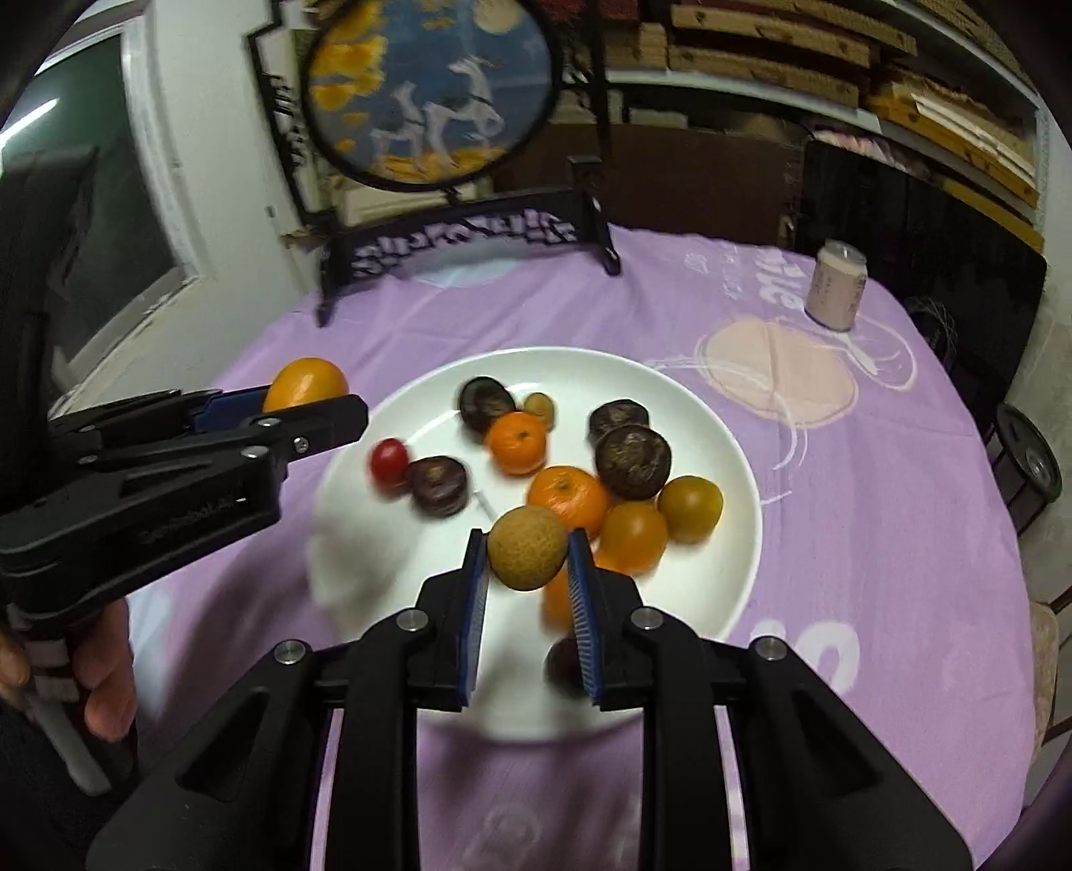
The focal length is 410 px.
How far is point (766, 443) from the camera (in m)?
0.265
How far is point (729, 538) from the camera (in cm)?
19.9
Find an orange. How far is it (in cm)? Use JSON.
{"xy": [305, 384], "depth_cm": 13.8}
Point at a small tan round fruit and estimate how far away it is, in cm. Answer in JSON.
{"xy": [528, 548], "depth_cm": 11.1}
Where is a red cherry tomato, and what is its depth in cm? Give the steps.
Location: (390, 459)
Opposite edges: (389, 439), (389, 489)
Size in the image = 489 - 439 = 50 px
Real size ≈ 3.2 cm
Depth = focal length * real size / size in the image = 410 * 3.2 / 50 = 26.2 cm
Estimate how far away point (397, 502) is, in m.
0.254
